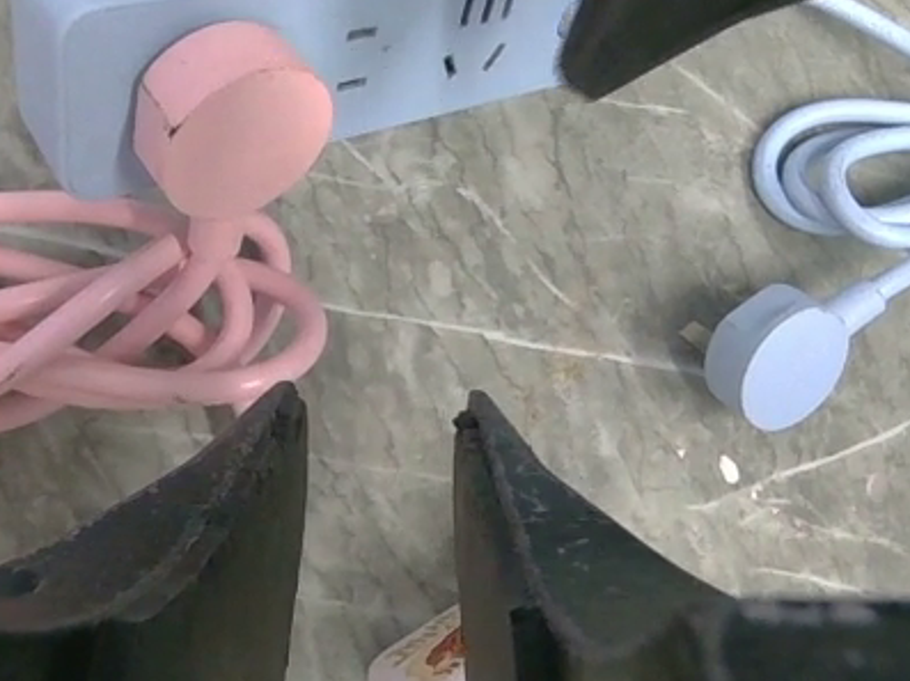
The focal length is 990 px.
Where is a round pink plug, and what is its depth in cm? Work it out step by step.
Position in the image: (232, 104)
Opposite edges: (150, 173), (306, 64)
Size in the image = √((306 - 150)² + (173 - 64)²) = 190 px
Real size ≈ 3.4 cm
Depth = focal length × real size / size in the image = 990 × 3.4 / 190 = 17.7 cm
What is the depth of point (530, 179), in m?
0.281
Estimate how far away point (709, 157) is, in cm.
29.7
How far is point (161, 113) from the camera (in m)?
0.171
